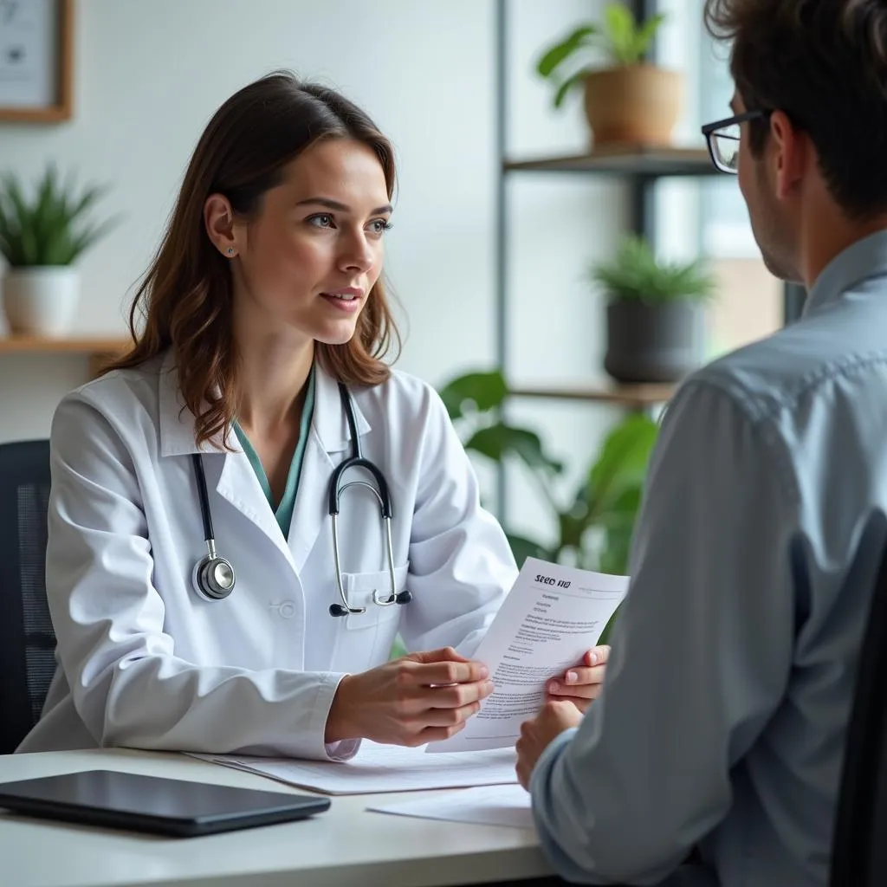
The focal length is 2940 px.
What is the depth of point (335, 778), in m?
2.617
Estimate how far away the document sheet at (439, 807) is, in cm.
249.4
